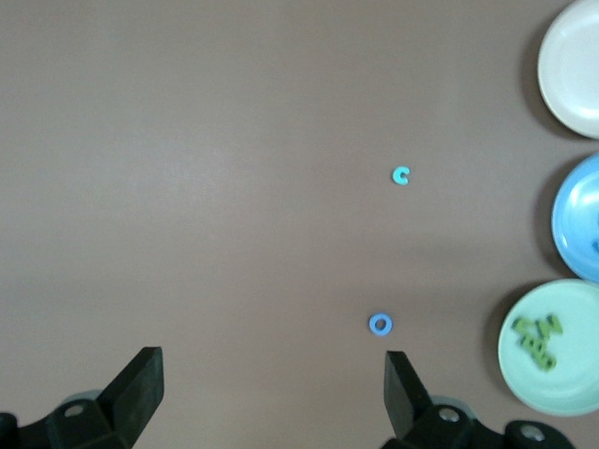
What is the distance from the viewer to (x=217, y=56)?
0.555 metres

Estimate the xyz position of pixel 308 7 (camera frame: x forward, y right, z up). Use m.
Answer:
(0.548, 0.013, 0.316)

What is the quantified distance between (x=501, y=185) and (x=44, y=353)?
2.458 ft

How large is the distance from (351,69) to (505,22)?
231 mm

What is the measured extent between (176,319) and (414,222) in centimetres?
39.1

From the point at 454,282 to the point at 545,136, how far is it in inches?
9.94

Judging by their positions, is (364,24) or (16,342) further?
(16,342)

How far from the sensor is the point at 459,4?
21.39 inches

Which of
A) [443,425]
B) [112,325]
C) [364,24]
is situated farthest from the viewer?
[112,325]

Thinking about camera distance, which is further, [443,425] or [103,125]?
[103,125]

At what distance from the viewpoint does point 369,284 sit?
0.570 m

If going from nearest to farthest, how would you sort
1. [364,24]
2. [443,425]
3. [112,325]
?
[443,425] < [364,24] < [112,325]

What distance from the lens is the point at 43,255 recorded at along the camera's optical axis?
0.579 meters

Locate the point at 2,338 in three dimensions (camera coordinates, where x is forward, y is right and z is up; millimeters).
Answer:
(589, -469, -180)

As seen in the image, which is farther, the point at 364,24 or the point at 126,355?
the point at 126,355

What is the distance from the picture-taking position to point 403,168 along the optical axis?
552mm

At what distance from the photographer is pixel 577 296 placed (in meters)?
0.550

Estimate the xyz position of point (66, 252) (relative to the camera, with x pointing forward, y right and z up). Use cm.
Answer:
(57.8, -36.0, -4.4)

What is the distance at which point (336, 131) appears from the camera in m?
0.557

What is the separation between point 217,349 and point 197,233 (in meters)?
0.182

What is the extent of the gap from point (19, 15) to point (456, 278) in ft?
2.493

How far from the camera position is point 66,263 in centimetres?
57.9

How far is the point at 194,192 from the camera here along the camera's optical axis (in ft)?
1.862
